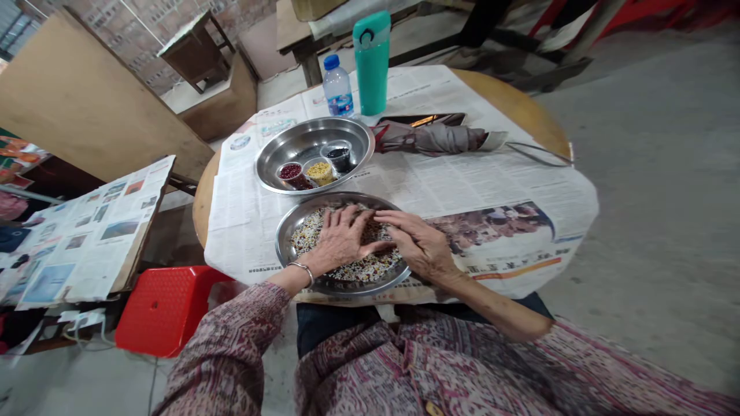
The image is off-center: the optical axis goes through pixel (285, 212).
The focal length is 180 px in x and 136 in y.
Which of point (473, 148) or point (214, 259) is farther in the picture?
point (214, 259)

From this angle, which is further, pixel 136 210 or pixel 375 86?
pixel 136 210

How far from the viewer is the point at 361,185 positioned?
40.3 cm

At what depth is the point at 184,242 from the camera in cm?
145.1

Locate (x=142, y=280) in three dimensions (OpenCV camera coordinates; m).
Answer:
(-0.510, 0.323, 0.661)

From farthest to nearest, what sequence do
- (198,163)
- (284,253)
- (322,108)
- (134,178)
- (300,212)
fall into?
(198,163), (134,178), (322,108), (300,212), (284,253)

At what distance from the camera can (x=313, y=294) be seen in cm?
33.6

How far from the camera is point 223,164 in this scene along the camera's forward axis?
66.4 centimetres

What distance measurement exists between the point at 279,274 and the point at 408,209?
28.3 centimetres

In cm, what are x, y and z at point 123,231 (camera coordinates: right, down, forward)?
(-76.3, 11.9, 86.8)

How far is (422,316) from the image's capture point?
0.313 metres

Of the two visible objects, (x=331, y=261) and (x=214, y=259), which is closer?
(x=331, y=261)

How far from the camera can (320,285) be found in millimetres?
369

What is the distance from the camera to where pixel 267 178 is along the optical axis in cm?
46.7

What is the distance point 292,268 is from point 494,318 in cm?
25.8

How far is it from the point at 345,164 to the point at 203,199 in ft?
1.540

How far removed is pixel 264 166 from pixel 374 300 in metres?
0.430

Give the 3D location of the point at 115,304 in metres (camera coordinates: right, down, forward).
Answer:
(-0.742, 0.532, 0.805)

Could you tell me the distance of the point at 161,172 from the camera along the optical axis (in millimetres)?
1007

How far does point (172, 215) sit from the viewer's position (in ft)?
5.400

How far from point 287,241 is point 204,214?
0.338 meters

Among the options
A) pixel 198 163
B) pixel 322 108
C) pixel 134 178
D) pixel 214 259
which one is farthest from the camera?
pixel 198 163

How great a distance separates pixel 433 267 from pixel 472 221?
14.8 centimetres
